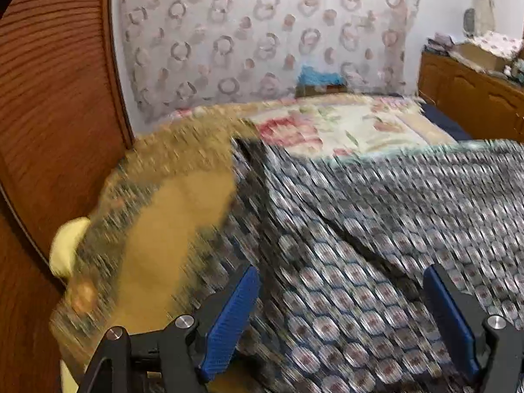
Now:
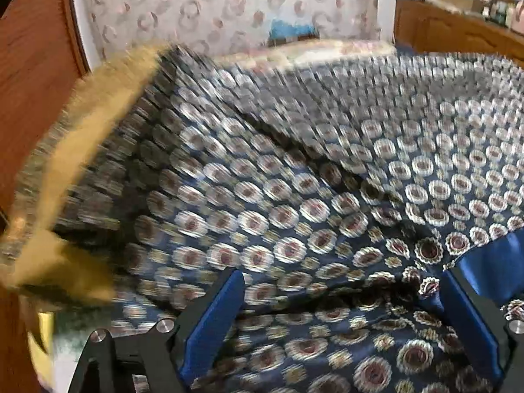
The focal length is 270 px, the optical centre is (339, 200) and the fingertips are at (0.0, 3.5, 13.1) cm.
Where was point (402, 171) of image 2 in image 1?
[458, 280]
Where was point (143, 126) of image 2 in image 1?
[245, 235]
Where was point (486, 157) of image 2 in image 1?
[515, 263]
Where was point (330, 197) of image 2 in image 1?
[406, 306]
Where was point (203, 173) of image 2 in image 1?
[300, 279]
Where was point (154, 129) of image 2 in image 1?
[256, 237]
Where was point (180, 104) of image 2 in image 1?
[275, 211]
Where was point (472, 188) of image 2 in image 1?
[507, 292]
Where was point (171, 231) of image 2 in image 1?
[285, 336]
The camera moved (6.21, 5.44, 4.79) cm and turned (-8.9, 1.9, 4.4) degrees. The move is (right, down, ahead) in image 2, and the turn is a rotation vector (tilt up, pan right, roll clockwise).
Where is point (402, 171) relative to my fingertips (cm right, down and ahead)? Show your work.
In image 1: (458, 280)
Lens distortion: too large to triangulate
Depth ≈ 19.8 cm
Right of the camera = (x - centre x) * depth / focal length = (402 - 339) * 19.8 / 270 = 4.6 cm
Down from the camera = (y - centre y) * depth / focal length = (171 - 200) * 19.8 / 270 = -2.1 cm
Offset = (right, down, depth) - fingertips = (4.6, -2.1, 19.8) - (0.0, 3.5, 13.1) = (4.6, -5.6, 6.7) cm
Is that point where the fingertips would close? no
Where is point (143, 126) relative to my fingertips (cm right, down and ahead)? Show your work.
In image 1: (245, 235)
Lens distortion: too large to triangulate
Depth ≈ 15.1 cm
Right of the camera ≈ -14.2 cm
Down from the camera ≈ -5.4 cm
Offset = (right, down, depth) - fingertips = (-14.2, -5.4, 15.1) - (0.0, 3.5, 13.1) = (-14.2, -8.9, 2.0) cm
Is that point where the fingertips would close? no
